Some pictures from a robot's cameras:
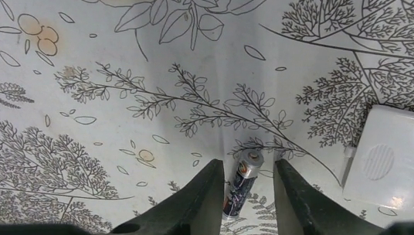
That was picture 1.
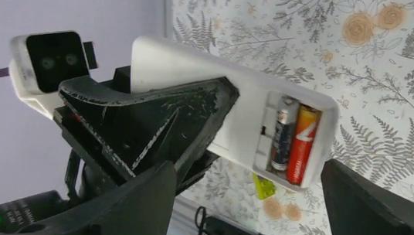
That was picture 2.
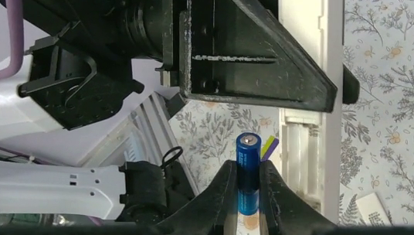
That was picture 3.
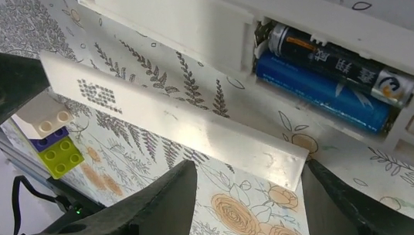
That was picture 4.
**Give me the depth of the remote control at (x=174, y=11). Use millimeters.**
116 millimeters.

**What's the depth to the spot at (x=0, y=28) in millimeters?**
308 millimeters.

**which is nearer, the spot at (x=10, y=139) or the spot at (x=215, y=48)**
The spot at (x=215, y=48).

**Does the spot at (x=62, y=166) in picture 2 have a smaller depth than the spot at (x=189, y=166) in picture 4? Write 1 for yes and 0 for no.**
0

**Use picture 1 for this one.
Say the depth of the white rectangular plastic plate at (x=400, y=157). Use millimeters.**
121 millimeters.

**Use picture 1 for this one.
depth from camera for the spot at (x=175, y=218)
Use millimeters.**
84 millimeters.

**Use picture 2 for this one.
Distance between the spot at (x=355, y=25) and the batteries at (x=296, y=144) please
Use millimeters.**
298 millimeters.

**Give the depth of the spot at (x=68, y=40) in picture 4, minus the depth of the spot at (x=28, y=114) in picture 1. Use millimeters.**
66 millimeters.

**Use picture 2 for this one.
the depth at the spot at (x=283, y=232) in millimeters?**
525 millimeters.

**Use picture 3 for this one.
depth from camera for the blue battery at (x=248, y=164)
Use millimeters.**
136 millimeters.

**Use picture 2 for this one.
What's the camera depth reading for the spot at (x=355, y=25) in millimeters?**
397 millimeters.

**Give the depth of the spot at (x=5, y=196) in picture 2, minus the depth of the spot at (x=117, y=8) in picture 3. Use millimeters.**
369 millimeters.

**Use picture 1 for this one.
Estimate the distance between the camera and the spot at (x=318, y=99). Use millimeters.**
124 millimeters.

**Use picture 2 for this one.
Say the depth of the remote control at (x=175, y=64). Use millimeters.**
196 millimeters.

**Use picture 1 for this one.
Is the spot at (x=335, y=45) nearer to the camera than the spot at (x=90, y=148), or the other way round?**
The spot at (x=335, y=45).

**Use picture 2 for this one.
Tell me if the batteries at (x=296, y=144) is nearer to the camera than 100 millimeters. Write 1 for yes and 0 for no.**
0

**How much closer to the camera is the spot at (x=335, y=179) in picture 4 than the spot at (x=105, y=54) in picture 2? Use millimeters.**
589 millimeters.

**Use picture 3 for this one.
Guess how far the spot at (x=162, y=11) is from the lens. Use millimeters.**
201 millimeters.

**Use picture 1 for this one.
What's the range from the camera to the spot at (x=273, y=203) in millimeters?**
163 millimeters.

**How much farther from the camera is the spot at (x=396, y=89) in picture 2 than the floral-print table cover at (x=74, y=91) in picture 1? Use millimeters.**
214 millimeters.

